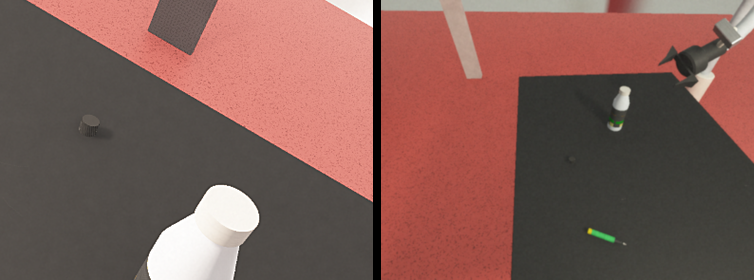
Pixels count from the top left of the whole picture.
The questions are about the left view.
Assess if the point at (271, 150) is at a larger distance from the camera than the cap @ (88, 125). Yes
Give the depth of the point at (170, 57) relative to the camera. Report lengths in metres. 2.609 m
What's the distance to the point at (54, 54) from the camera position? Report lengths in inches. 21.2 in
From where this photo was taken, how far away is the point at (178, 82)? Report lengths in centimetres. 245.4 cm
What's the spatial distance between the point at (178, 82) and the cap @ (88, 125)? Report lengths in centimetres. 202.4 cm
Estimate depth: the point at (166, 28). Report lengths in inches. 105.4 in
